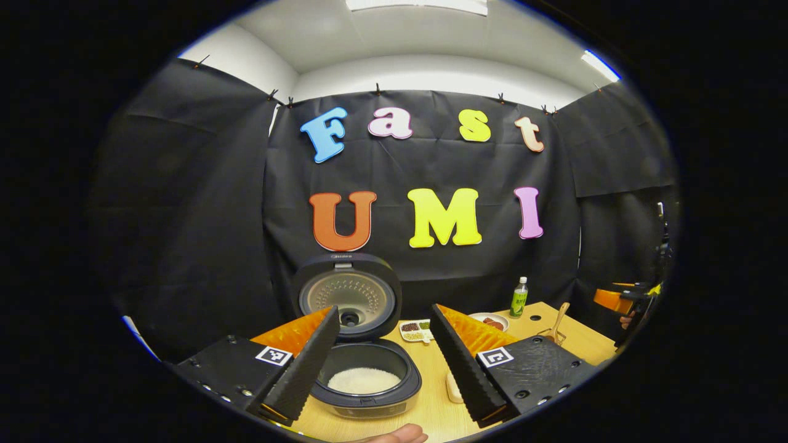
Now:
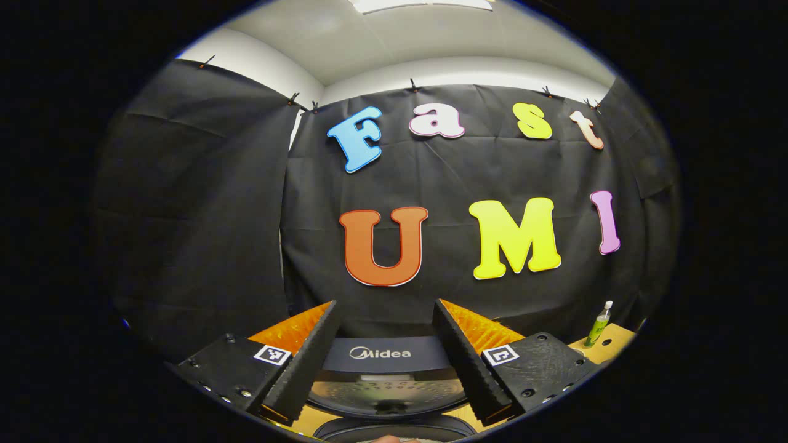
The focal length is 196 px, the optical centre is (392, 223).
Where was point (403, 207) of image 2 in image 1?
[358, 191]
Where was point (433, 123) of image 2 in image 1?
[388, 125]
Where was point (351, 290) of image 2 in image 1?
[318, 254]
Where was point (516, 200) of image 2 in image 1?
[446, 190]
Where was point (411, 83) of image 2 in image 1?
[376, 87]
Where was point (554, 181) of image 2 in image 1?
[482, 177]
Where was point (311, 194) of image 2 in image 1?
[287, 180]
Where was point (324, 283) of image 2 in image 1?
[297, 251]
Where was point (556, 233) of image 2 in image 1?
[478, 217]
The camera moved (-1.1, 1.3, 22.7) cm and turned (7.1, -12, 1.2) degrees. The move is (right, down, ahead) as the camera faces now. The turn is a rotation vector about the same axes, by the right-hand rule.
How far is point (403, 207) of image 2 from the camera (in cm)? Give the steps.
In image 1: (358, 191)
Lens distortion: small
Without the rotation = (358, 191) rotated by (-7.1, 12, -1.2) degrees = (399, 216)
Disparity in y = 216 − 207 = 9 px, too small to triangulate
Estimated depth ≈ 64.9 cm
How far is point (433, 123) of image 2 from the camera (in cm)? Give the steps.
In image 1: (388, 125)
Lens distortion: too large to triangulate
Estimated depth ≈ 69.4 cm
